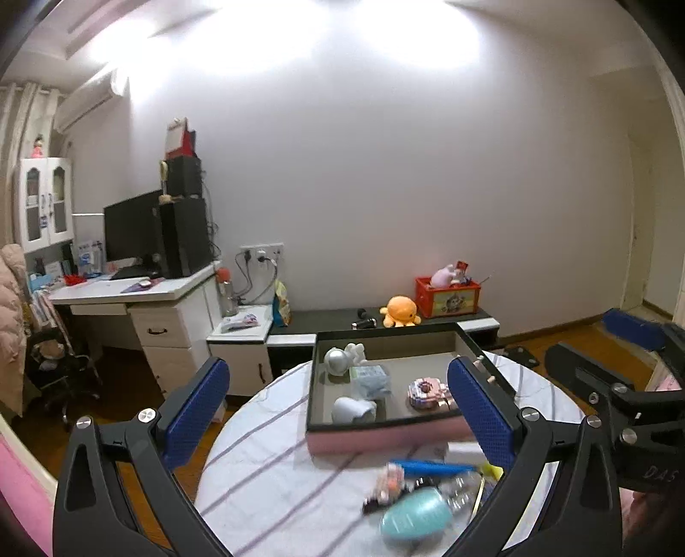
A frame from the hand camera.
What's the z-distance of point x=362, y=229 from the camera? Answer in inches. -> Approximately 54.1 inches.
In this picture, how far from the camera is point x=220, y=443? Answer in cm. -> It's 28.6 centimeters away.
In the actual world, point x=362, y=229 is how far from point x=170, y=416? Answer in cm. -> Best guess: 136.3 centimeters.
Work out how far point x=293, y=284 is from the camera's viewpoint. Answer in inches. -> 57.1 inches or so.
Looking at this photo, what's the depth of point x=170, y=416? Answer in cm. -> Around 6.4 centimeters.
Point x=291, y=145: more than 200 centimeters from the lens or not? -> no
